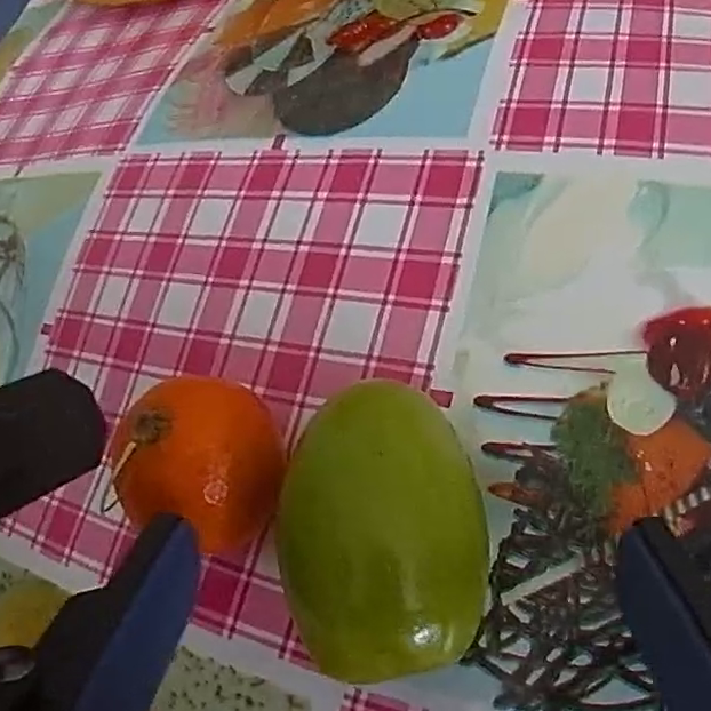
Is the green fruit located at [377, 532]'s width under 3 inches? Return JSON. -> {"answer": true}
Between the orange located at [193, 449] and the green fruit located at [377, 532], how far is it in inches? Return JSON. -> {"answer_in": 1.6}
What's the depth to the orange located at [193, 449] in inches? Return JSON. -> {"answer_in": 5.0}
